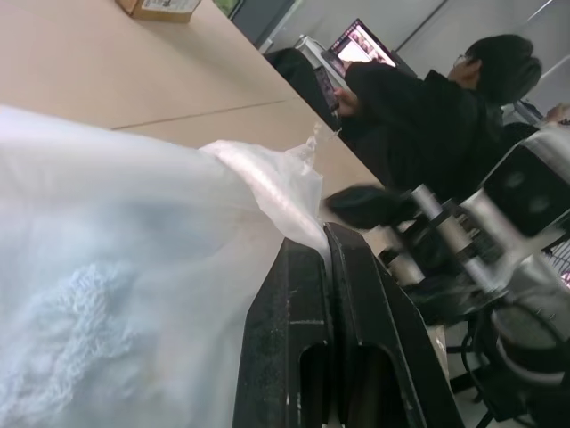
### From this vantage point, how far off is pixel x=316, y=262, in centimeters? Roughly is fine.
About 7 cm.

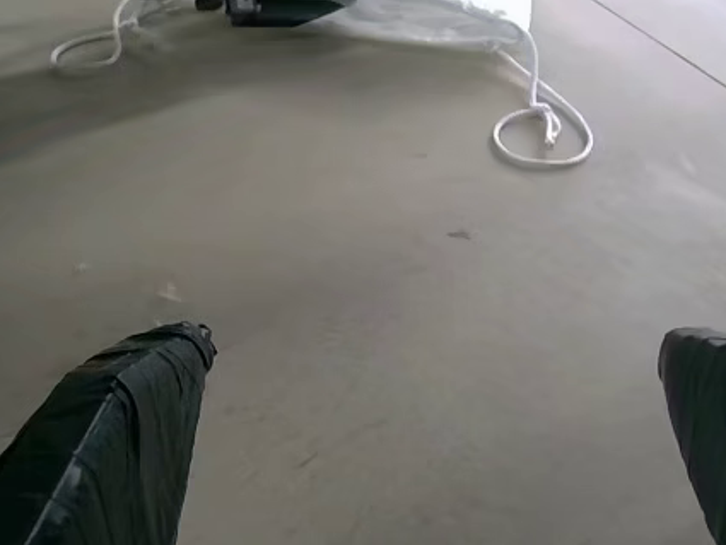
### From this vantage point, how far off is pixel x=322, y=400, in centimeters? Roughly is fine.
About 20 cm.

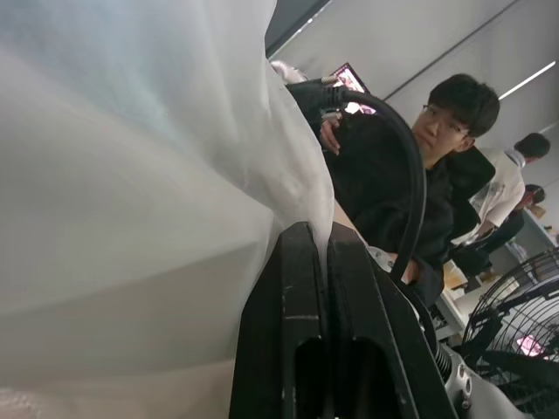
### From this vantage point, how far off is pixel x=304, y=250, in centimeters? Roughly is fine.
About 8 cm.

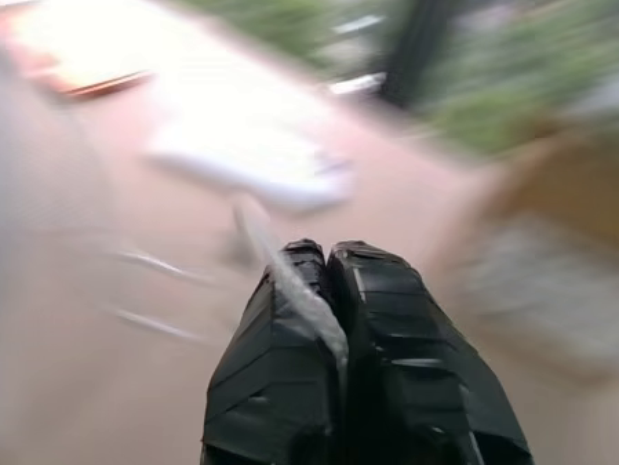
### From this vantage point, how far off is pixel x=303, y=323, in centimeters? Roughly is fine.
About 7 cm.

